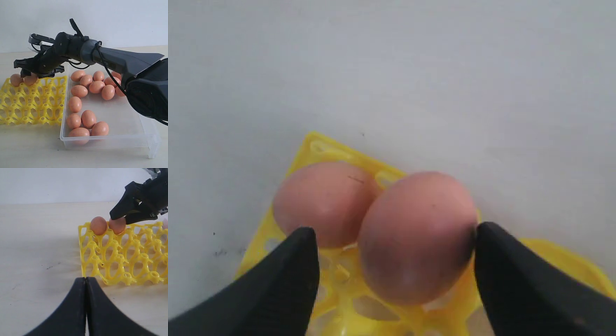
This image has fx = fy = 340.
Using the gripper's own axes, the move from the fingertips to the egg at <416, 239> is 7 millimetres right, 7 millimetres up and 3 millimetres back.
